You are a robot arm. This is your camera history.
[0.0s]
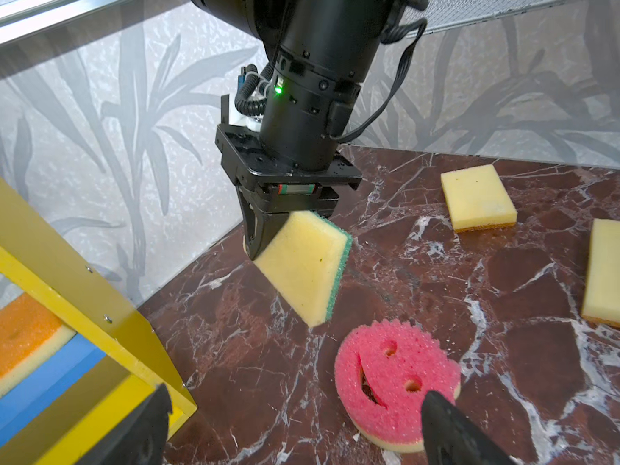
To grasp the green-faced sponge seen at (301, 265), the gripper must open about 63 mm.
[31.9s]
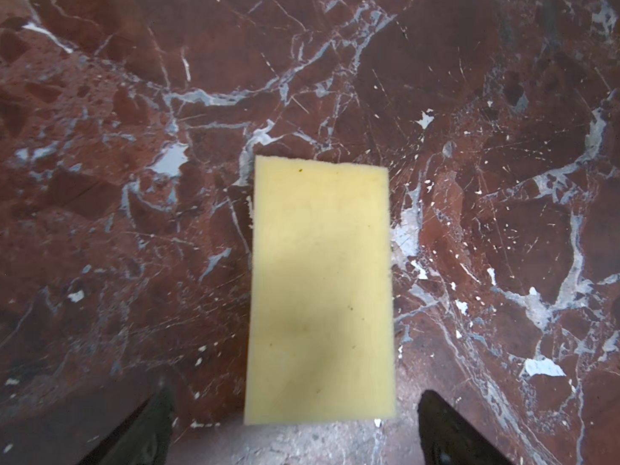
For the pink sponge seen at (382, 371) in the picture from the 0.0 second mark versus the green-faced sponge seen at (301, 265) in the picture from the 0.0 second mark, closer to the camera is the green-faced sponge.
